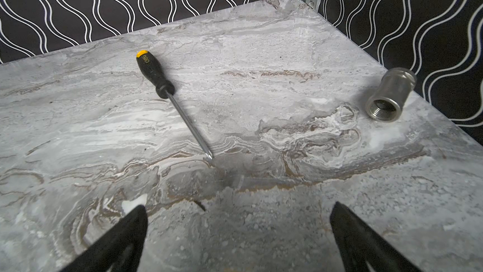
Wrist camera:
Input: Along the gripper's pointing direction, would the black-and-yellow screwdriver lie beyond a 8 cm advance? Answer yes or no.
Output: Yes
Input: Give me the side offset to the black-and-yellow screwdriver, measured from the fingertips. In centimeters, please.
Output: Left: 12.7 cm
Input: Given the wrist camera frame, should the end effector be moved up or down to point directly at the black-and-yellow screwdriver?
Output: Up
